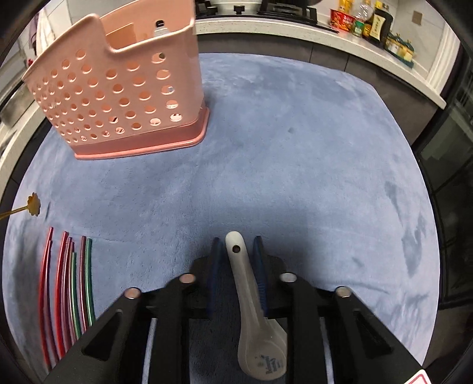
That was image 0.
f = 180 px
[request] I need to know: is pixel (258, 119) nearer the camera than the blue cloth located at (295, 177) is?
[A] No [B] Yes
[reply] [A]
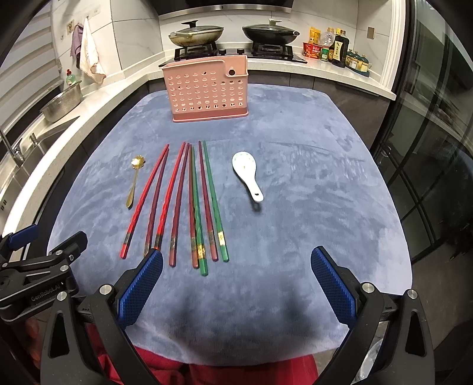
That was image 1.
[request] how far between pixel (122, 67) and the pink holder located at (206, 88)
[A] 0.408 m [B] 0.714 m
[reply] [B]
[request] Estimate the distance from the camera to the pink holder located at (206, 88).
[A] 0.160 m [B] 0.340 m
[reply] [B]
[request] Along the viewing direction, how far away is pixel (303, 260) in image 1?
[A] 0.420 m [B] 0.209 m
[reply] [B]
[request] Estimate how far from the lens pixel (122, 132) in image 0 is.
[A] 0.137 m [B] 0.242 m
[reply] [A]
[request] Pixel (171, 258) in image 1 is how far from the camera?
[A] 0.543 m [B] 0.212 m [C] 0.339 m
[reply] [B]
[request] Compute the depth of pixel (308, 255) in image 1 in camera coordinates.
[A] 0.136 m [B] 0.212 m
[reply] [B]
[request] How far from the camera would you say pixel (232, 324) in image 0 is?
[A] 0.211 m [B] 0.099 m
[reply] [B]
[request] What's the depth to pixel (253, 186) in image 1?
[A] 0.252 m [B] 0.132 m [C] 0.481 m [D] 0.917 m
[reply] [A]
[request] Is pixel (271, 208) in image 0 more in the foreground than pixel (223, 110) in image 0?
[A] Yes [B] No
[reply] [A]
